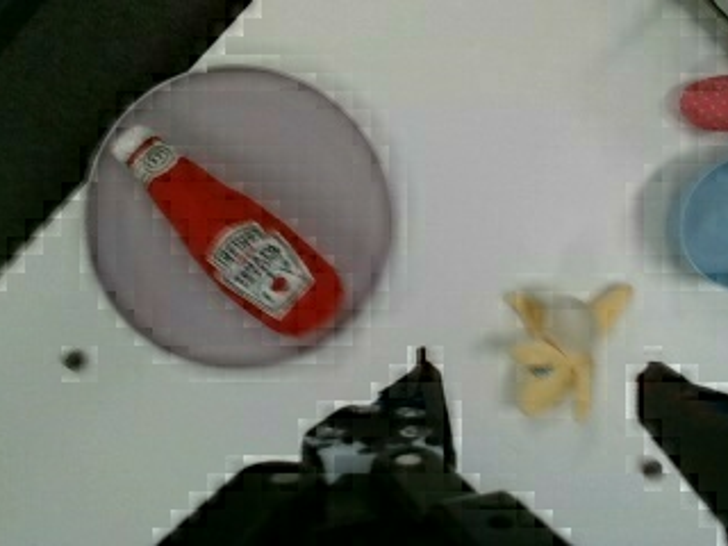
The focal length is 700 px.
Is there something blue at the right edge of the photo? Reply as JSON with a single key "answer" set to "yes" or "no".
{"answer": "yes"}

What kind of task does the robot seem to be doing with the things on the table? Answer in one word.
Sorting

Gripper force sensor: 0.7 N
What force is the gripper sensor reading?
0.7 N

Checking: how far is the plate seen at x=133, y=285 from my camera right now in m? Number only.
0.576

closest to cam between pixel x=704, y=472 and pixel x=326, y=308?
pixel x=704, y=472

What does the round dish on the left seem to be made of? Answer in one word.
Plastic

